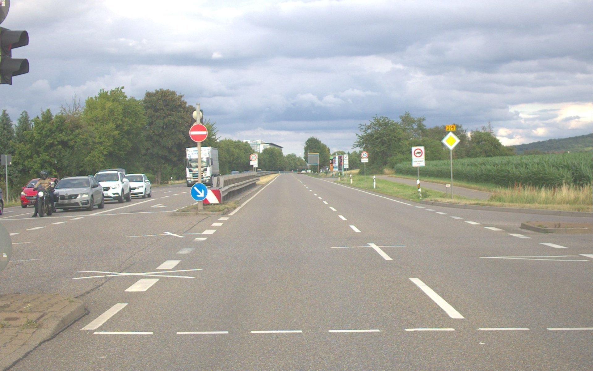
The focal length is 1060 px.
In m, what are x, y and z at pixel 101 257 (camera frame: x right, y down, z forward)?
(-3.45, 1.33, 18.85)

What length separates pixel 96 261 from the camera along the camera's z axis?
17.9m

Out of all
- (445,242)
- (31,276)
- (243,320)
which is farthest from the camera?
(445,242)

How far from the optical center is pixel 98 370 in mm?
8040

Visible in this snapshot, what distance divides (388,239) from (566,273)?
7.84 metres

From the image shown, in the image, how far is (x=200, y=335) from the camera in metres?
9.71

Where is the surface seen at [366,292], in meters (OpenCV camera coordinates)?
(0.89, 1.36, 13.07)

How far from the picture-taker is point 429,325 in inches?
409

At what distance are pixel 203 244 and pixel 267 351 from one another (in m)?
13.0

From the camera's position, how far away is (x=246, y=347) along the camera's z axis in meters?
9.04

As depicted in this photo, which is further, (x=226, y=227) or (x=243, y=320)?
(x=226, y=227)

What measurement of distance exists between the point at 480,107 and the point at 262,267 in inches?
1199

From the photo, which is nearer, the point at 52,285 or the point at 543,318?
the point at 543,318

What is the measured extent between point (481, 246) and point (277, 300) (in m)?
9.35

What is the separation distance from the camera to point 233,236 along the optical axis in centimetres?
2386

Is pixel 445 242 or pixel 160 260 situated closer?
pixel 160 260

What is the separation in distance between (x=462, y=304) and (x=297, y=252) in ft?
25.1

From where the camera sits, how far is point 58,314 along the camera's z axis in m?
10.3

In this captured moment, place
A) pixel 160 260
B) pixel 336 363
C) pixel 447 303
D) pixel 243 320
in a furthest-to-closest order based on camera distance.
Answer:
pixel 160 260 > pixel 447 303 > pixel 243 320 > pixel 336 363

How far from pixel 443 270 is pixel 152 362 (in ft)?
27.4

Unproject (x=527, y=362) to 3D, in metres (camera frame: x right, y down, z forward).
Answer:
(1.83, 1.42, 8.34)

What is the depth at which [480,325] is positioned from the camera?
33.8 ft

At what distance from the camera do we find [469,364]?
27.0 ft
